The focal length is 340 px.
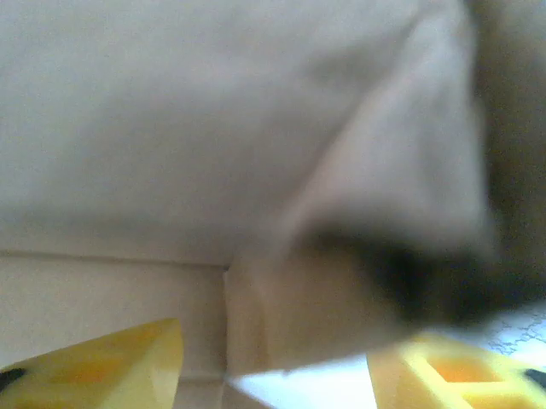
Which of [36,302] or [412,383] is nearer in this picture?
[412,383]

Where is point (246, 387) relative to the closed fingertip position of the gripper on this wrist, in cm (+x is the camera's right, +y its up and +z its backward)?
(-1.2, -4.3, -5.3)

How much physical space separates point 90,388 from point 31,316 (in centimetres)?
11.1

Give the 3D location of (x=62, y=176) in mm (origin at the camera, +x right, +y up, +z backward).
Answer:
(-110, 16, -174)

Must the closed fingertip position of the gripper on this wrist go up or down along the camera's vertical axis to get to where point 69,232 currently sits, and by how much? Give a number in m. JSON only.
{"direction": "up", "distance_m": 0.024}

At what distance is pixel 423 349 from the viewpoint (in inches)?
2.83

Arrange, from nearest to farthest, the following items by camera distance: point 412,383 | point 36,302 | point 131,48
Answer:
point 412,383 → point 36,302 → point 131,48

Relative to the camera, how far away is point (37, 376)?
0.062 metres

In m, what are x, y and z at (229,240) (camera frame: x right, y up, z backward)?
(-0.022, -0.018, -0.176)

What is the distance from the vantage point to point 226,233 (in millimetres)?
178

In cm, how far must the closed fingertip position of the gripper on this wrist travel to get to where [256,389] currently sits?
7.0

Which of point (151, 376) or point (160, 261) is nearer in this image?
point (151, 376)

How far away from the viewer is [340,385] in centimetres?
15.4

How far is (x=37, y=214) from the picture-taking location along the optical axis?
163 millimetres

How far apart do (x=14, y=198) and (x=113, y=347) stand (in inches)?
5.29

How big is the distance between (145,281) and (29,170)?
8.6 centimetres

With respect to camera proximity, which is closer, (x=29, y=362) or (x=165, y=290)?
(x=29, y=362)

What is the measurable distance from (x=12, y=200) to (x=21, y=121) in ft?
0.167

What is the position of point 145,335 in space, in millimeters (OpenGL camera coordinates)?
(-30, -31, -80)

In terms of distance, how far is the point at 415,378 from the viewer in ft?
0.208

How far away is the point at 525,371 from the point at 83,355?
89 millimetres

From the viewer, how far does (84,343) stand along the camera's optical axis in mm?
75

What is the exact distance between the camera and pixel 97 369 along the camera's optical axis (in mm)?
71

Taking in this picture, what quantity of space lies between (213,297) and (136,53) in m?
0.170

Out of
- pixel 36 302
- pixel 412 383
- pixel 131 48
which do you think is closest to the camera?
pixel 412 383

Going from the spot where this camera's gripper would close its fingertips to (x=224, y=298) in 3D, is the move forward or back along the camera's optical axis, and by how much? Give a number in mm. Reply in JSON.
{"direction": "forward", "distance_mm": 69}

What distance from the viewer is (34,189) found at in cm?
16.8
